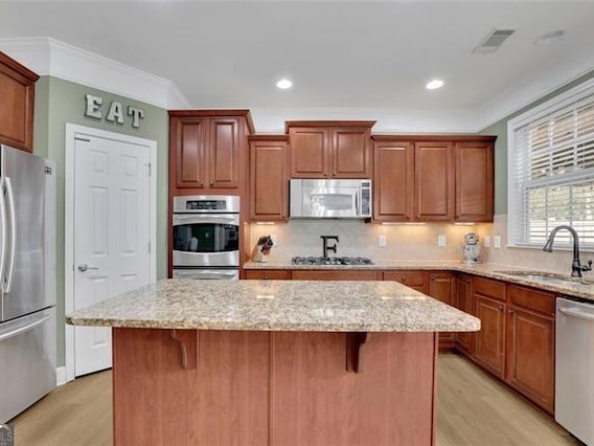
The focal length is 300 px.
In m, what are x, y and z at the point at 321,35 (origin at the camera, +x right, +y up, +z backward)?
(0.19, 1.46, -2.37)

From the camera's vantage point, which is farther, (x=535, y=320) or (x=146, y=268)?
(x=146, y=268)

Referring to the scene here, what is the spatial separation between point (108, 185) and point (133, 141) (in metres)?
0.50

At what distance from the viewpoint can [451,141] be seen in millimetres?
3684

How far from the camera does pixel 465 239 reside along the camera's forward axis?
378cm

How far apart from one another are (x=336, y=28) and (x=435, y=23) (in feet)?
2.36

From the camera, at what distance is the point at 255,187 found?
11.4 ft

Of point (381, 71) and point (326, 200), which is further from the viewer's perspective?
point (326, 200)

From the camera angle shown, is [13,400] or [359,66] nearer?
[13,400]

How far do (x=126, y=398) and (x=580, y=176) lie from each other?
3.62 metres

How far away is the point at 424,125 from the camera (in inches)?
155

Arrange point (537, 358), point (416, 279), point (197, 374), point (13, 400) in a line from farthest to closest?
point (416, 279)
point (537, 358)
point (13, 400)
point (197, 374)

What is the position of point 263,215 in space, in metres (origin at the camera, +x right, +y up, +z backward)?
(-0.40, 0.09, -3.50)

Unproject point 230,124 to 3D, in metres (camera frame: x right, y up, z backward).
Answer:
(-0.72, 1.06, -3.21)

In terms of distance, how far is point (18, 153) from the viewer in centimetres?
200

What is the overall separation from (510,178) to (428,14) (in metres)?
2.12

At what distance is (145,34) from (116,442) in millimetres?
2694

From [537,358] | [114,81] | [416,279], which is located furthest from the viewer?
[416,279]

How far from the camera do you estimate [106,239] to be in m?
2.70

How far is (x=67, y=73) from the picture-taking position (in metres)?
2.51

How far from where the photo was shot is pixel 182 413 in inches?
53.8

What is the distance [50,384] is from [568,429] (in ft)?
12.0

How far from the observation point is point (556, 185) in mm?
2889
